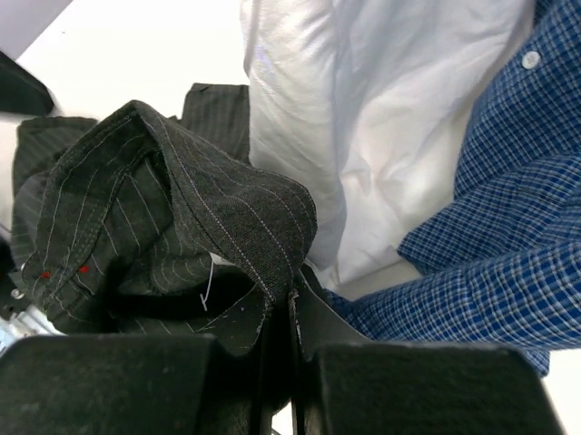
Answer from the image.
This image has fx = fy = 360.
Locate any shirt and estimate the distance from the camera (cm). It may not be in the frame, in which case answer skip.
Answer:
(195, 204), 11.8 centimetres
